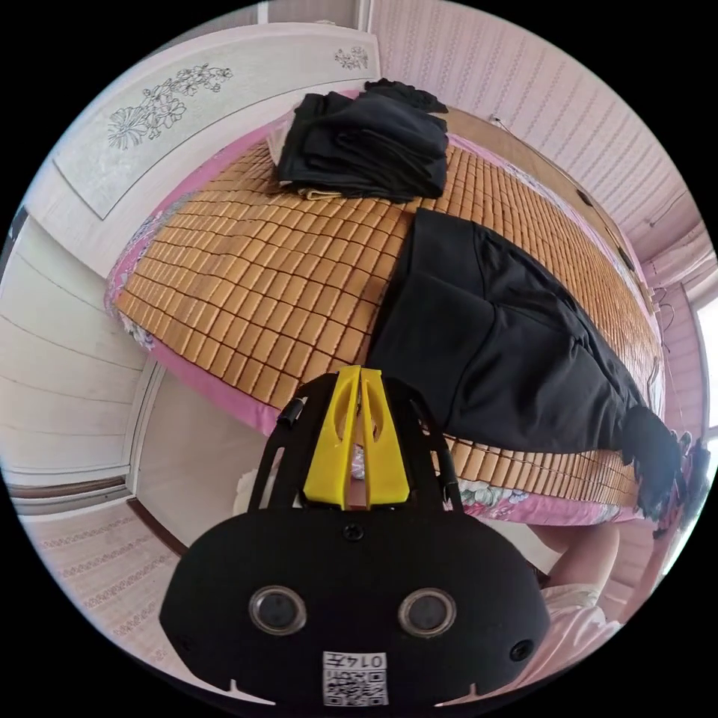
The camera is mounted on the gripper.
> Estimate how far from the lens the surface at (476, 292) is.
26.9 cm
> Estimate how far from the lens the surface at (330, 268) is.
26.8 cm
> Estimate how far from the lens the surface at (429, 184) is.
26.6 cm
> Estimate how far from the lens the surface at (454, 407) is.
23.4 cm
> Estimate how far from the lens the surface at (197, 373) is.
23.9 cm
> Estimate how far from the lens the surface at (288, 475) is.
6.4 cm
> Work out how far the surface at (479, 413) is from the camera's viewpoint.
23.4 cm
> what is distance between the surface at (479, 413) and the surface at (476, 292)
17.0 cm
